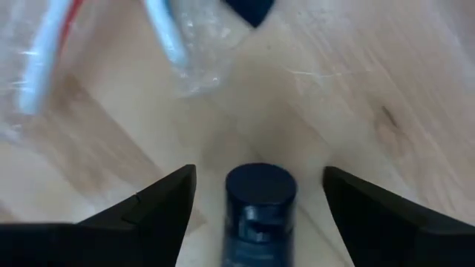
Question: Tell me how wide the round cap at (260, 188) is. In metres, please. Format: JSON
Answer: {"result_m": 0.026}

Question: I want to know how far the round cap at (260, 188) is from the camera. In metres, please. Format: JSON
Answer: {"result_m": 0.095}

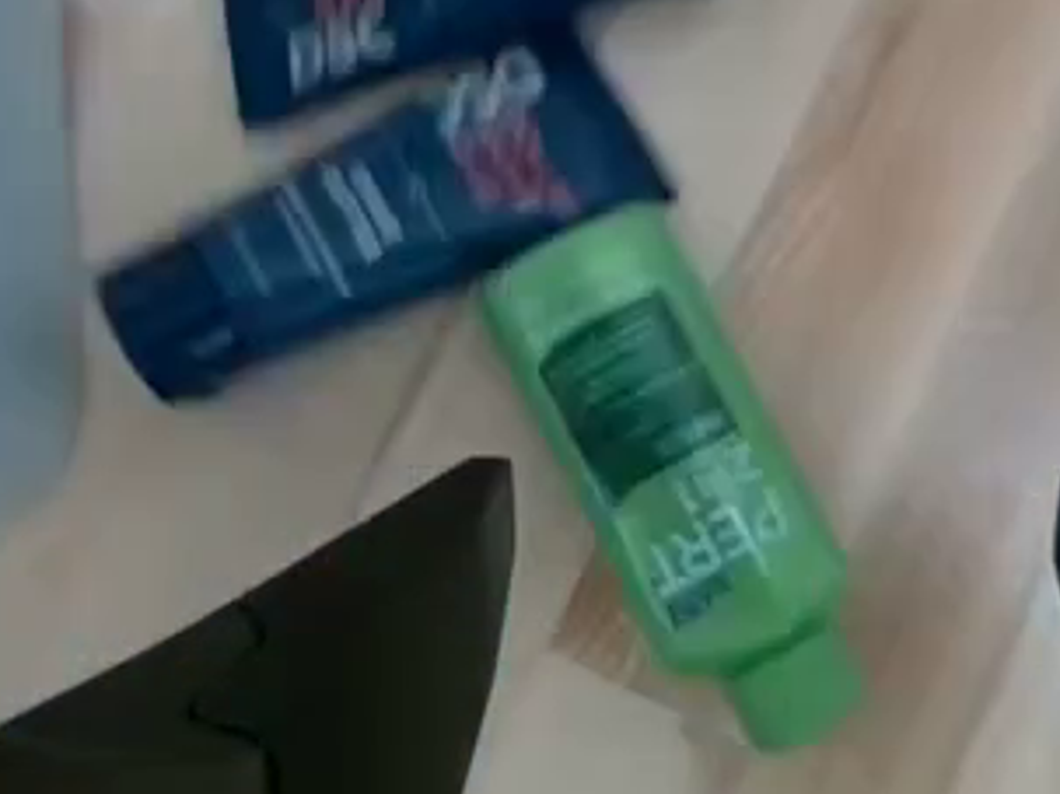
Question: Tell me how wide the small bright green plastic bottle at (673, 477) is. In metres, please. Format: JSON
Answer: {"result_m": 0.035}

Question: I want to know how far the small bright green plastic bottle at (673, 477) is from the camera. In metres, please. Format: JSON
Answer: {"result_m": 0.192}

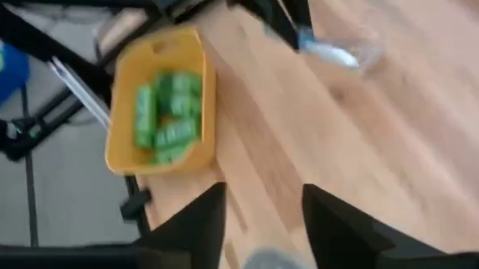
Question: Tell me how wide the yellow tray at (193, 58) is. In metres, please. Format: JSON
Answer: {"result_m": 0.151}

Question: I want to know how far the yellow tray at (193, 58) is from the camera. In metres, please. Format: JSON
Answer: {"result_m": 0.421}

